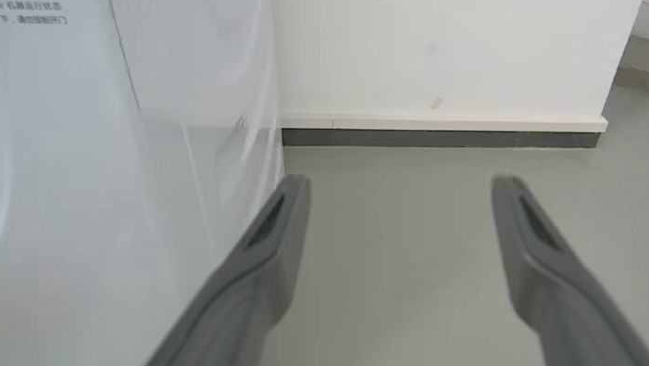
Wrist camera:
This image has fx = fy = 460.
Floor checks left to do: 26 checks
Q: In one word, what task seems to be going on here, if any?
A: None
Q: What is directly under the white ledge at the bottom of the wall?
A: A dark grey strip runs along under the white ledge.
Q: camera to the point at <468, 339> distance pls
Use mm.
A: 621 millimetres.
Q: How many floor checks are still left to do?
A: 26 checks
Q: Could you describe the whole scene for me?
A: Two grey gripper fingers reach out over a smooth, bare grey floor. On the left is a large whitish surface that looks covered in clear plastic, with some Chinese text near the top. A white wall with a ledge and a dark strip along its bottom stands in the background.
Q: Is distance camera to the dark skirting at <442, 137> smaller than 800 millimetres? Answer yes or no.
A: No.
Q: In this picture, how far from the camera is the point at <613, 122>? Use mm.
A: 1052 millimetres.
Q: Estimate depth: the point at <230, 74>. Use mm.
A: 470 millimetres.
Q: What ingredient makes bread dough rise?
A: Usually yeast
